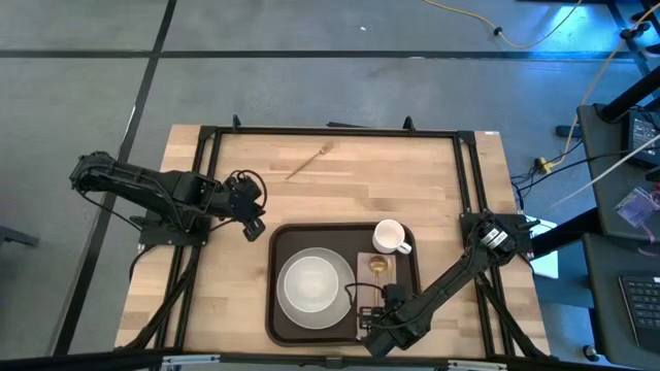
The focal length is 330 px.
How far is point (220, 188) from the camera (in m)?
0.86
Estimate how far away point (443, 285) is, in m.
0.66
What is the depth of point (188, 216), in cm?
91.7
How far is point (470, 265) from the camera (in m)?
0.64
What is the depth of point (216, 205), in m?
0.70
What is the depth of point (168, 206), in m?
0.89
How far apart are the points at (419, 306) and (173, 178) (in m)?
0.57
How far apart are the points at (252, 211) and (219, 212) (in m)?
0.12
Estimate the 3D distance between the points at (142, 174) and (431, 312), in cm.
65.6
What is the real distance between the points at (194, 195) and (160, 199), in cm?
24.9
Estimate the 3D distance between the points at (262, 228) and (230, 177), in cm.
17.2
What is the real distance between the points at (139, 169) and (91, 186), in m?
0.13
